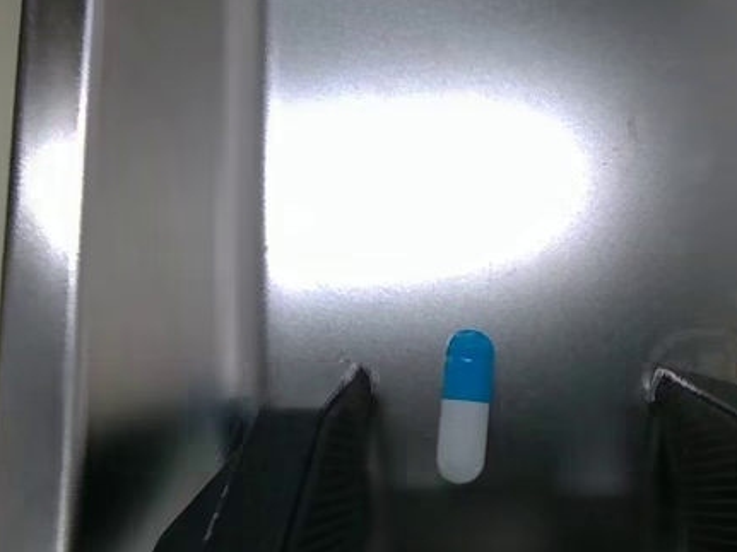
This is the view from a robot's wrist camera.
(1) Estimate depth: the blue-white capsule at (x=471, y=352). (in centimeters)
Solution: 10.5 centimeters
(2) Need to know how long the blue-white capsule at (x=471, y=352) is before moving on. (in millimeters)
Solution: 24 millimeters
